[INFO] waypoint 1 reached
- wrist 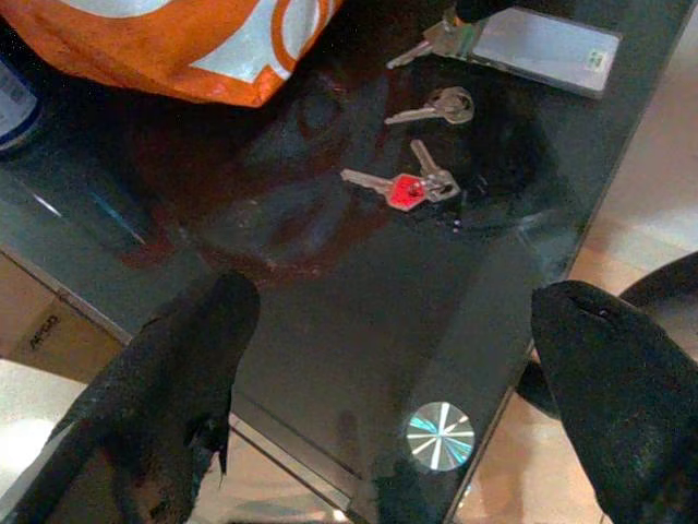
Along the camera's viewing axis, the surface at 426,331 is 0.219 meters out.
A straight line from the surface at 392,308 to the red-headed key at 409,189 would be 0.068 meters long.
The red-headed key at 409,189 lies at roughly 0.246 meters from the camera.
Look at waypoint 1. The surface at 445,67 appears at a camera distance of 0.278 meters.
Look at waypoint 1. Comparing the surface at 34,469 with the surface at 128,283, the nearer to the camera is the surface at 34,469.
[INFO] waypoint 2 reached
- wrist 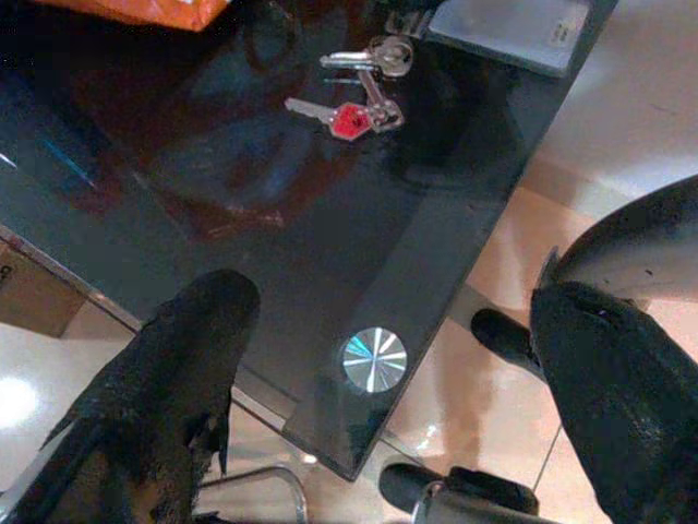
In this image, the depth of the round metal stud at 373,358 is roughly 0.206 meters.
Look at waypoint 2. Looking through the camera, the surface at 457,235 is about 0.222 meters away.
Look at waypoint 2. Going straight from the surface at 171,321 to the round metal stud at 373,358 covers 0.142 meters.
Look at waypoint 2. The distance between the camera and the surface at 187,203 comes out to 0.235 meters.
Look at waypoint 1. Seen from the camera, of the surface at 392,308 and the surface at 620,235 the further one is the surface at 620,235.
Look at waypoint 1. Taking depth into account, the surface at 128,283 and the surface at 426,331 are 0.166 meters apart.
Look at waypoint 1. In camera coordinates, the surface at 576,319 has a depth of 0.085 meters.
